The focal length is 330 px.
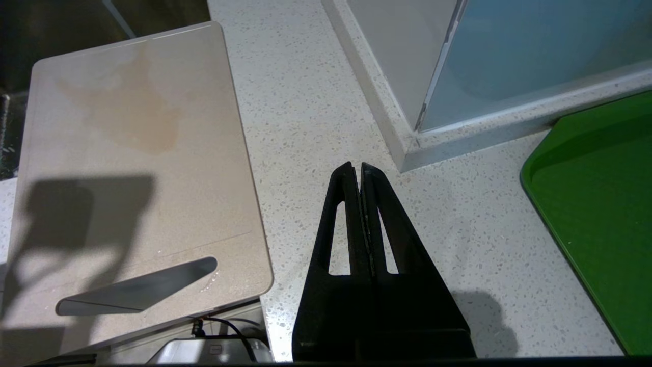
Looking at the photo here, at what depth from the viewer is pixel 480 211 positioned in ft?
1.124

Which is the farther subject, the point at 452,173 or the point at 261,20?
the point at 261,20

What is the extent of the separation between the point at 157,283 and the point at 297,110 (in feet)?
0.806

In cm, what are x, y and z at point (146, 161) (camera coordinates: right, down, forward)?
(-21.1, -2.6, 38.1)

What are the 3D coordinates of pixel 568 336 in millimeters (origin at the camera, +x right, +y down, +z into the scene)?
(217, 137, 290)

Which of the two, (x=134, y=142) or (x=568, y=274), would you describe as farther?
(x=134, y=142)

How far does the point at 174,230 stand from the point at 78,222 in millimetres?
109

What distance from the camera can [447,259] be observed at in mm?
324

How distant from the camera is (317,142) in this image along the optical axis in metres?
0.385

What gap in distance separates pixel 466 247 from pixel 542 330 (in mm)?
95

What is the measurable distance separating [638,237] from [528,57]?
0.218 m

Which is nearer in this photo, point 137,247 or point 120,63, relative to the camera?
point 137,247

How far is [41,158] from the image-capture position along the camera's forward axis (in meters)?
0.386

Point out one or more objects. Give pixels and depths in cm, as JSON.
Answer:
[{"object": "green plastic tray", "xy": [596, 213], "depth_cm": 33.4}]

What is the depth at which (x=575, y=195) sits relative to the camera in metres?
0.343

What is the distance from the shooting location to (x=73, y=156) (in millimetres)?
386

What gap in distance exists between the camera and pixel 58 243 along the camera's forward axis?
0.343m

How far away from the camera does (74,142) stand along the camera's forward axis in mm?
394
